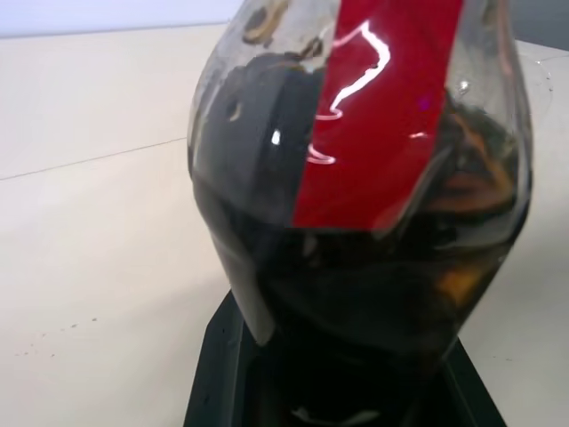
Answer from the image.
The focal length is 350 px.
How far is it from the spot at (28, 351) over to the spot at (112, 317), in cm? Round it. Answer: 3 cm
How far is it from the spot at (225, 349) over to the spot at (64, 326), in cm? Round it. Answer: 13 cm
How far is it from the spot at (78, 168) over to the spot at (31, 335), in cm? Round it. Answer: 15 cm
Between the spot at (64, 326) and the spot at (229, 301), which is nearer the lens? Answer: the spot at (229, 301)
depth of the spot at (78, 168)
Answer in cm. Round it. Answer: 26 cm
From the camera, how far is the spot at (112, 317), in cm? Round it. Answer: 16 cm
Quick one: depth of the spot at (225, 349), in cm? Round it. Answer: 6 cm
